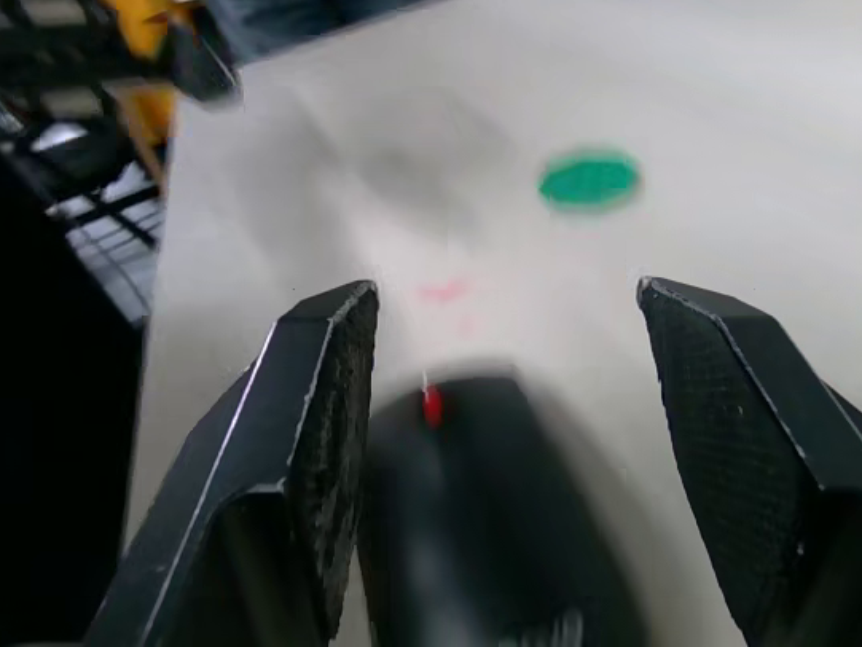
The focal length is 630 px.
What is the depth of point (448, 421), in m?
0.169
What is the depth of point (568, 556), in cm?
13.6
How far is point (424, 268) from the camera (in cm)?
27.6
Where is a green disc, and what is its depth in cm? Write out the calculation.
Location: (587, 180)
Opposite edges: (540, 180), (638, 180)
Apparent size = 638 - 540 = 98 px
Real size ≈ 4.6 cm
Depth = focal length × real size / apparent size = 630 × 4.6 / 98 = 29.6 cm
